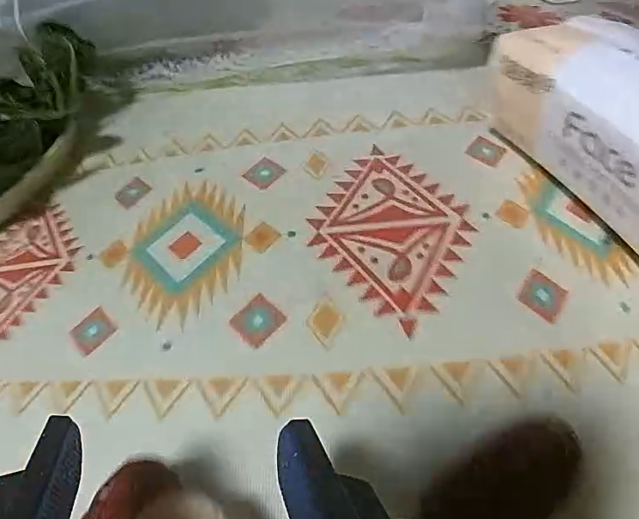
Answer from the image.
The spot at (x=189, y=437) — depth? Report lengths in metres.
0.170 metres
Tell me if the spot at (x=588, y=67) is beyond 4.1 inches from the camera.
yes
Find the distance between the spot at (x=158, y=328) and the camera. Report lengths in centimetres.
20.4 centimetres
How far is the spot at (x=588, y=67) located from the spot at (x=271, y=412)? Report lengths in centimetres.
19.0 centimetres
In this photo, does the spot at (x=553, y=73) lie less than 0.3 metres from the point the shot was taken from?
yes
